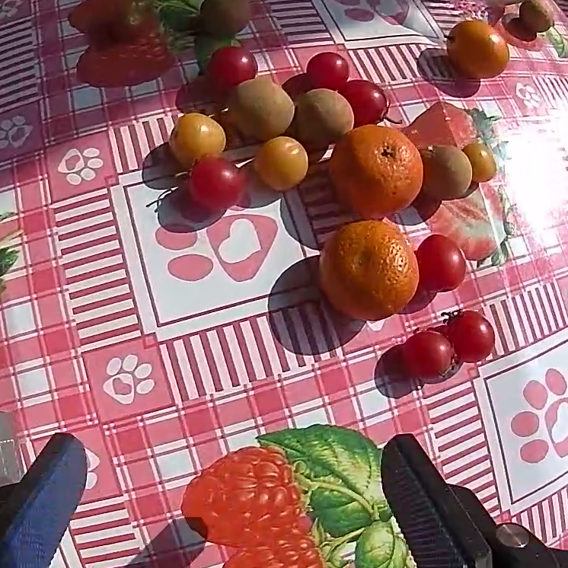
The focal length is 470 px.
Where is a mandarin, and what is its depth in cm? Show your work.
Pixel: (365, 266)
Opposite edges: (368, 220), (368, 320)
Apparent size = 320 - 220 = 100 px
Physical size ~ 3.6 cm
Depth = focal length * physical size / apparent size = 470 * 3.6 / 100 = 16.9 cm
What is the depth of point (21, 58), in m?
0.199
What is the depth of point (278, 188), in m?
0.189
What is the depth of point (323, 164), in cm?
20.1
